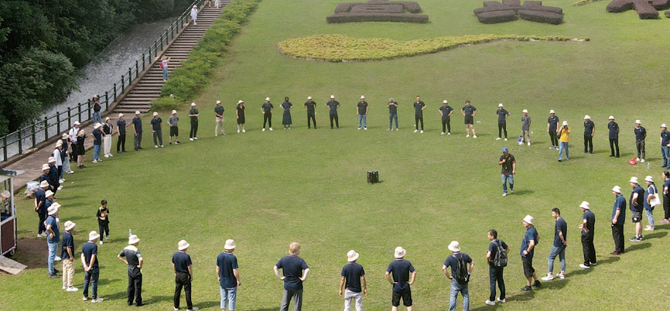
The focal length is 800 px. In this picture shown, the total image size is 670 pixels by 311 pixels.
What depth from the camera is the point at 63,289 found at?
1563 cm

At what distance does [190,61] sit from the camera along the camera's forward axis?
40949mm

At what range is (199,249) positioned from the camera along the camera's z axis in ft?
58.0

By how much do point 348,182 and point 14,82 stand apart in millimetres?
23062

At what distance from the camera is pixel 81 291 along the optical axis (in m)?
15.7

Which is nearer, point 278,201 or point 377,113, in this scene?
point 278,201

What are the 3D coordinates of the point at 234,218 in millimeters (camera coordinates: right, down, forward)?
(-2509, 1565, 19977)

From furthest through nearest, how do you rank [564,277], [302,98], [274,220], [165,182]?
[302,98] > [165,182] > [274,220] > [564,277]

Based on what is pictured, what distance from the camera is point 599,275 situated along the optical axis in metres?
15.3

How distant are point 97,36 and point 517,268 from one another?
42.6 m

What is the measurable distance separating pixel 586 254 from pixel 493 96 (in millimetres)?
19443

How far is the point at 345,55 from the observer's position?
41.2 metres

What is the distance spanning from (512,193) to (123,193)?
35.6ft

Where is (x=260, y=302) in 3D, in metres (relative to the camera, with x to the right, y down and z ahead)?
(-1.35, 2.66, 14.60)

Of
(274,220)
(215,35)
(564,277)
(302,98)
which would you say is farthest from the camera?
(215,35)

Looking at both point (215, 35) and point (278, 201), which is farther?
point (215, 35)

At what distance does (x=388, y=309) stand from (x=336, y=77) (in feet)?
82.3

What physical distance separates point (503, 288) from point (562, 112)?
63.2 feet

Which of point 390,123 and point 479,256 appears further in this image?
point 390,123

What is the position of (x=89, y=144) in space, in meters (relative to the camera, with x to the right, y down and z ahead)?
(-9.35, -0.43, 30.58)

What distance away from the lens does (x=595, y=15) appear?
45.4 metres

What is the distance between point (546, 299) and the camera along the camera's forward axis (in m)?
14.3

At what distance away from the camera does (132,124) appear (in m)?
32.4
